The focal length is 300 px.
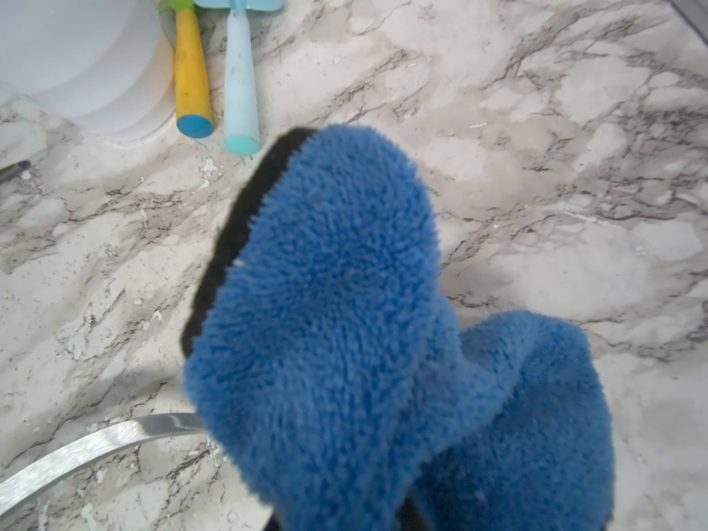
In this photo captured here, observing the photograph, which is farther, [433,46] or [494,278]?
[433,46]

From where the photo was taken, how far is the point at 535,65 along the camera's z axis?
215mm

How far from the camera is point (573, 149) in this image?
0.649ft

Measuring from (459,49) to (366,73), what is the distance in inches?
2.74

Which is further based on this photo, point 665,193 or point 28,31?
point 665,193

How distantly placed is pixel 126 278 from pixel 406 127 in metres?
0.228

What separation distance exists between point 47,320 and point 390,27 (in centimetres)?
33.6

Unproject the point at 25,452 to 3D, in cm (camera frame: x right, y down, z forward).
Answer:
(-21.9, 11.6, 18.4)

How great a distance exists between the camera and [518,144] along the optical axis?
0.663 ft

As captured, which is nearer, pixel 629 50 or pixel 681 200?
pixel 681 200

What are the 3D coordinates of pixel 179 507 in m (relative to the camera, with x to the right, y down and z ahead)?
(-0.103, 0.132, 0.168)

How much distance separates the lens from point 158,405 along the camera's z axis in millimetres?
183

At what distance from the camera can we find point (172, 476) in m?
0.172

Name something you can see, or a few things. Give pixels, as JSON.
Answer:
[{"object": "single blue rag", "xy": [322, 299]}]

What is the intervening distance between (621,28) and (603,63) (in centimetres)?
3.0

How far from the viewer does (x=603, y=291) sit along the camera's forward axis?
176 millimetres

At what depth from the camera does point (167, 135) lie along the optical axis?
0.236 m

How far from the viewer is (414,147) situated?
209mm
